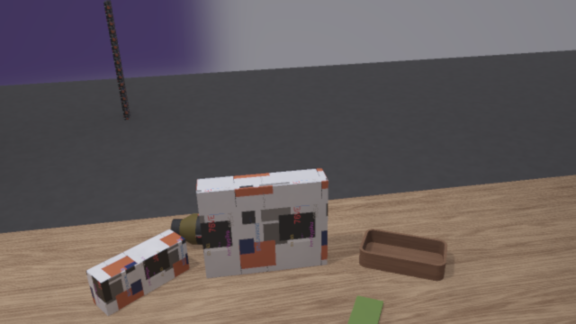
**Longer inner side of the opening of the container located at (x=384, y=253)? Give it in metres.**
Approximately 0.105m

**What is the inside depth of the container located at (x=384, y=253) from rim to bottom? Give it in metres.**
Approximately 0.021m

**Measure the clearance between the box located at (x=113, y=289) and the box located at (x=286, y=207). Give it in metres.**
Approximately 0.023m

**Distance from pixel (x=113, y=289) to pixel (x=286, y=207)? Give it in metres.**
Approximately 0.230m

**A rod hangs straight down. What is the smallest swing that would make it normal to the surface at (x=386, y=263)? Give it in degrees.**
Approximately 90°

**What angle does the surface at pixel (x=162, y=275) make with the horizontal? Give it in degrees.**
Approximately 90°

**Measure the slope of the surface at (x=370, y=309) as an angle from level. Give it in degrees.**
Approximately 0°

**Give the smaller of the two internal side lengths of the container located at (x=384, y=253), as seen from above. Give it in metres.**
Approximately 0.054m

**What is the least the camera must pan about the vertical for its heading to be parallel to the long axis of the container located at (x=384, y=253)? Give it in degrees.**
Approximately 70°

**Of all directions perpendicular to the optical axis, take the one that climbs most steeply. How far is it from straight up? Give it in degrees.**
Approximately 25°

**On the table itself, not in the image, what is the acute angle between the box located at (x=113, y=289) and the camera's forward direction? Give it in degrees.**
Approximately 43°

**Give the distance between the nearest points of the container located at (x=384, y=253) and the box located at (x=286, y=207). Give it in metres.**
Approximately 0.044m

